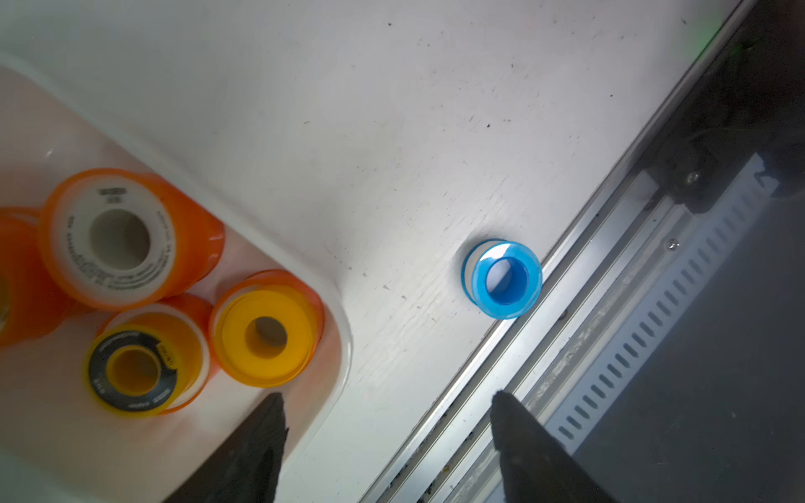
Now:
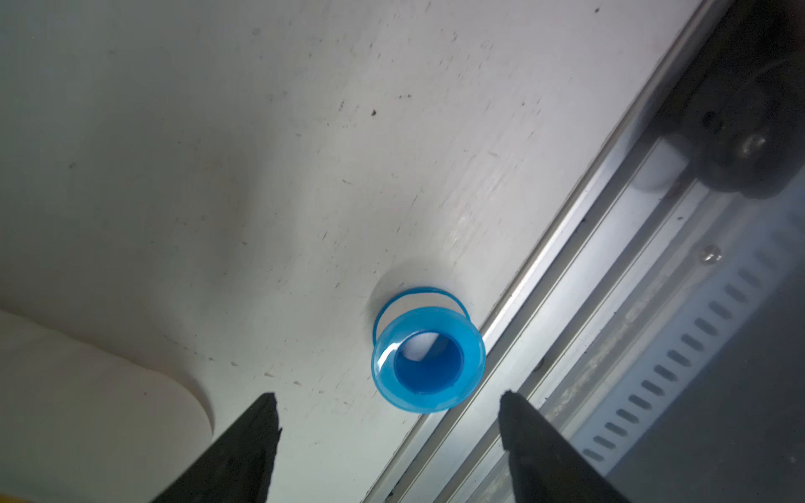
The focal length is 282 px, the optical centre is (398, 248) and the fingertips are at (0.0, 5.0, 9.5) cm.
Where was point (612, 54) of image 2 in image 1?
[617, 120]
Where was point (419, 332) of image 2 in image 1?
[504, 258]
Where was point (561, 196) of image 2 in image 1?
[585, 197]
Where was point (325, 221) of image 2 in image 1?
[448, 185]
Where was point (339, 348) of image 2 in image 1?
[437, 274]
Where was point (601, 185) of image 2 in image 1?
[608, 194]
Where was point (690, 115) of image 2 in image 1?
[659, 158]
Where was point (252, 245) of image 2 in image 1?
[399, 192]
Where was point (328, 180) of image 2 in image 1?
[455, 160]
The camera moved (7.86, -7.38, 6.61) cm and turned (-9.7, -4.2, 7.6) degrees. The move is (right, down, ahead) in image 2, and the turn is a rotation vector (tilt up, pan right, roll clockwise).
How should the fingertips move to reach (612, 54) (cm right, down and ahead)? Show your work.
In image 1: (617, 120)
Lens distortion: small, but non-square pixels can throw off triangulation
Estimated depth ~ 12.1 cm
Right of the camera ~ 9.2 cm
Down from the camera ~ -7.8 cm
Offset = (right, down, depth) - fingertips = (9.2, -7.8, 12.1) - (0.0, 5.0, 9.5) = (9.2, -12.8, 2.6) cm
Between the fingers? no
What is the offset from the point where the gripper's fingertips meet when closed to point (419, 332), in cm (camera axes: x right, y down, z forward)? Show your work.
In image 1: (504, 258)
Lens distortion: small
With the camera's turn undone = (504, 258) rotated by (9.7, 4.2, -7.6) degrees = (527, 193)
Disparity in y = 193 - 332 = -139 px
Pixels from centre = 193 - 248 = -55 px
Depth = (focal length * move down - pixels from centre * move ahead) / disparity = (282 * (-7.38) - (-55) * 6.61) / (-139) = (-2081.16 - (-363.55)) / (-139) = -1717.61 / (-139) = 12.4 cm
Right of the camera ~ 0.9 cm
Down from the camera ~ 3.5 cm
Offset = (right, down, depth) - fingertips = (0.9, 3.5, 12.4) - (0.0, 5.0, 9.5) = (0.9, -1.5, 2.9) cm
Between the fingers? no
